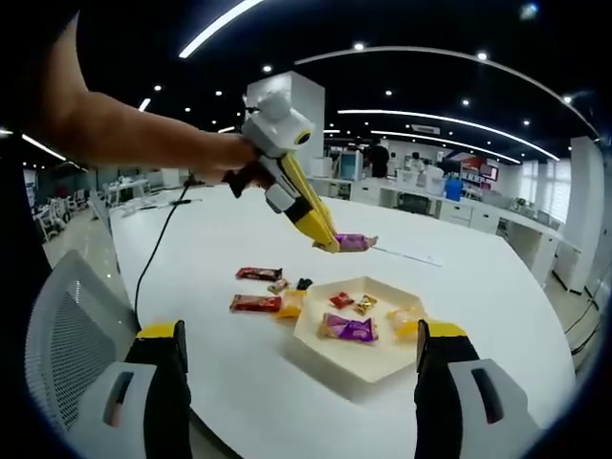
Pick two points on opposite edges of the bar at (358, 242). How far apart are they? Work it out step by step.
Physical size: about 5.1 cm
Edges: (338, 242), (376, 242)
Size in pixels = 376 - 338 = 38 px
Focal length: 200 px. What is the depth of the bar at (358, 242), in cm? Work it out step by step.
Depth = focal length * physical size / size in pixels = 200 * 5.1 / 38 = 26.8 cm
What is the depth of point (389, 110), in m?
4.045
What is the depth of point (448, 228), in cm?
82.3
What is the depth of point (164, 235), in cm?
61.0
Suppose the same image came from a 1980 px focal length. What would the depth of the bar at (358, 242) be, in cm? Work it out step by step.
Depth = focal length * physical size / size in pixels = 1980 * 5.1 / 38 = 265.7 cm
